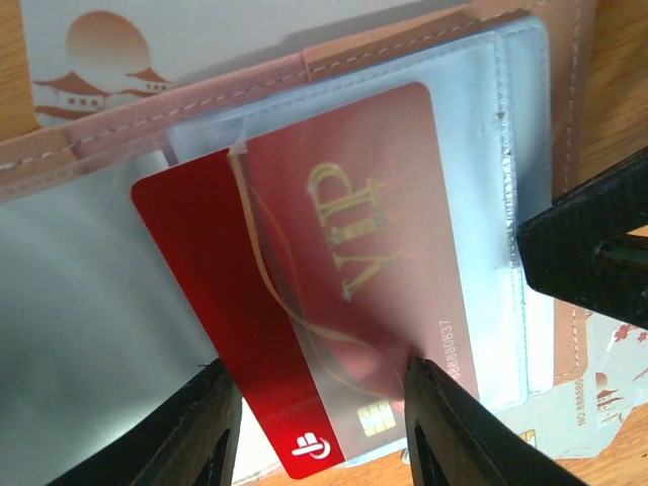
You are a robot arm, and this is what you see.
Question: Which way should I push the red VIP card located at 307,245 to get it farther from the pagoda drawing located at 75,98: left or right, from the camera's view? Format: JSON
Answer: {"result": "right"}

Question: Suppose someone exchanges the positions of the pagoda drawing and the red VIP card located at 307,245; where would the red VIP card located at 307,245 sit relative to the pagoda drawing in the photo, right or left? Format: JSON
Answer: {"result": "left"}

